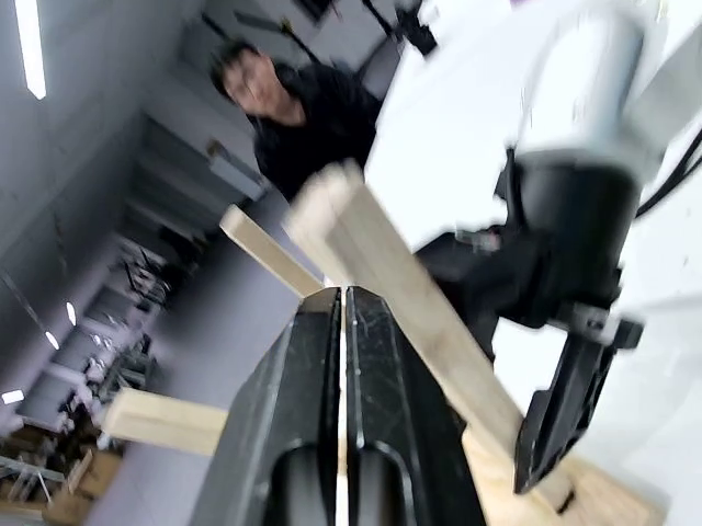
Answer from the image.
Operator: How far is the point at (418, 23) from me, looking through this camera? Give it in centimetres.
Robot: That's 75.0 centimetres.
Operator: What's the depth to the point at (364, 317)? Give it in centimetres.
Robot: Around 7.2 centimetres.
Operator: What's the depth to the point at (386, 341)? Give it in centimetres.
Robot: Somewhere near 6.5 centimetres.
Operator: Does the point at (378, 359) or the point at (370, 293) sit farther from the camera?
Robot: That would be the point at (370, 293).
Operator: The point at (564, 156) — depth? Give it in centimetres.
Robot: The camera is 16.7 centimetres from the point at (564, 156).
